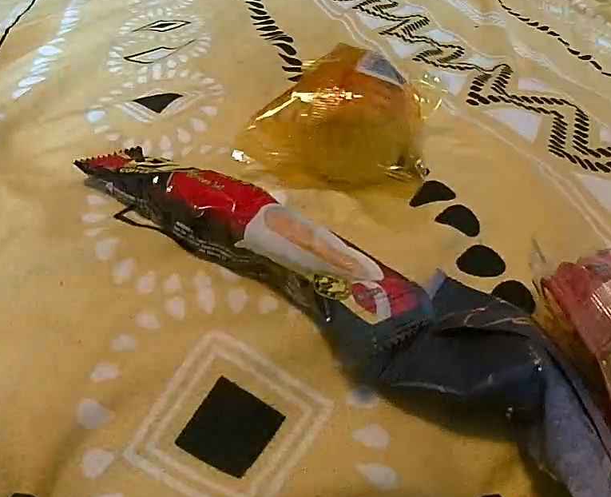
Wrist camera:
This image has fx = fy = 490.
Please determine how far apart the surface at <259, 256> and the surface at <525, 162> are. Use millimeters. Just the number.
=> 151
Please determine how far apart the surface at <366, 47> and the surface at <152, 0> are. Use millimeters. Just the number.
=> 265
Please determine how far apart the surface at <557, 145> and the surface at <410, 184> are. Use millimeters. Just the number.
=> 114
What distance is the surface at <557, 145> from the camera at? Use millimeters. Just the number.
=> 241
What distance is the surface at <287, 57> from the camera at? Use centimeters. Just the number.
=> 31.7
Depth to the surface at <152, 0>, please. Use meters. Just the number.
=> 0.472
